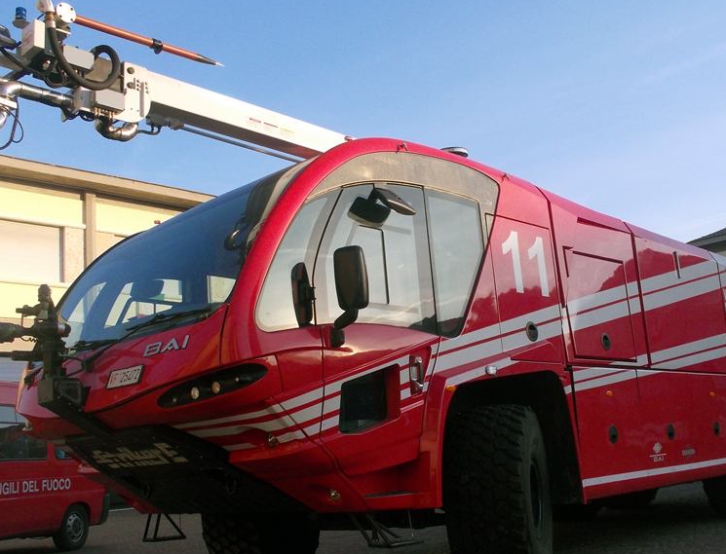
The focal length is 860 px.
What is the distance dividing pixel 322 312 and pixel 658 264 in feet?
15.4

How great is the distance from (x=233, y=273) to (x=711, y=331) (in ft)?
19.6

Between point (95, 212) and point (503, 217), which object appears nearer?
point (503, 217)

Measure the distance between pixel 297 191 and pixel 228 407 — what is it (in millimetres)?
1359

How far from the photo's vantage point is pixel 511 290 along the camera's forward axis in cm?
610

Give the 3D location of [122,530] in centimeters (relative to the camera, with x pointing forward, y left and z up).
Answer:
(1518, 424, -447)

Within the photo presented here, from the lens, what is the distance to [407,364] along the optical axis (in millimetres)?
5136

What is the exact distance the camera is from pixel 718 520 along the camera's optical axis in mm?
9203

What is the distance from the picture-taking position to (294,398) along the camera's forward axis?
4.62 meters

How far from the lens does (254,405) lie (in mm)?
4534

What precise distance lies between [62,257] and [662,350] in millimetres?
17825

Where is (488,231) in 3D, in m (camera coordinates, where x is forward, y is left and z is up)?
(6.14, -0.89, 0.32)

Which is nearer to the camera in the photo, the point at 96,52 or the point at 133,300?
the point at 133,300

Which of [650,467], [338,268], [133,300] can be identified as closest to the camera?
[338,268]

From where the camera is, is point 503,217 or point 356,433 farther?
point 503,217

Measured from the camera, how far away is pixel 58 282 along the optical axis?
22352 millimetres

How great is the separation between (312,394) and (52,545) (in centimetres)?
1017

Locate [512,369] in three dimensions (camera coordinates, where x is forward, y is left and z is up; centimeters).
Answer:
(584, -101, -63)

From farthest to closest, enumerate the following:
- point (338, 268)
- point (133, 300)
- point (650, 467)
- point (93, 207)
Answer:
point (93, 207)
point (650, 467)
point (133, 300)
point (338, 268)

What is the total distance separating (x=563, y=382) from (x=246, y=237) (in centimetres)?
270

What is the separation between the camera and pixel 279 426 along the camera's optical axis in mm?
4622

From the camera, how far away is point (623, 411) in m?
6.89

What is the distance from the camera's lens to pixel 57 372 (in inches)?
203
